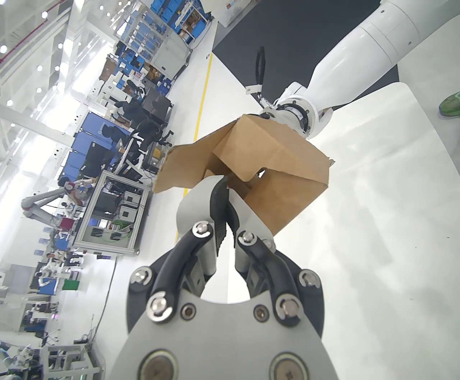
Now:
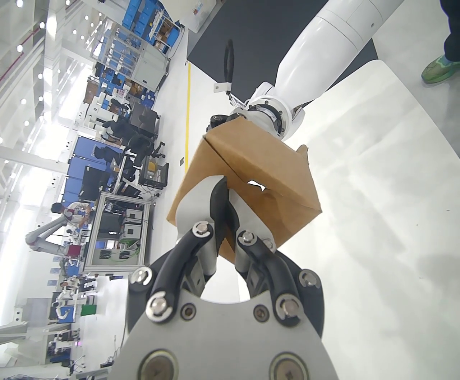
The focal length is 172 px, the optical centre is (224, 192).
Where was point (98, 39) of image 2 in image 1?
[124, 19]
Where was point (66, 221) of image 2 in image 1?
[64, 193]
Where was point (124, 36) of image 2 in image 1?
[150, 19]
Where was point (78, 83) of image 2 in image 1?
[96, 59]
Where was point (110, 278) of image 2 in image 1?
[98, 257]
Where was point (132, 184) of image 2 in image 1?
[135, 167]
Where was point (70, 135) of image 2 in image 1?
[81, 110]
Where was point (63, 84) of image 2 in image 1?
[81, 58]
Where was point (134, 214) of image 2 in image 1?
[132, 197]
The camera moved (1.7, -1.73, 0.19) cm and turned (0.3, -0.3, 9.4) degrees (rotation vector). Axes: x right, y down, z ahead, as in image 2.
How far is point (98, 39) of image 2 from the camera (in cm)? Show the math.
In image 1: (124, 19)
Lens distortion: too large to triangulate
Depth ≈ 445.1 cm
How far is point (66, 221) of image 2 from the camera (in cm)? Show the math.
In image 1: (64, 193)
Lens distortion: too large to triangulate
Depth ≈ 271.0 cm
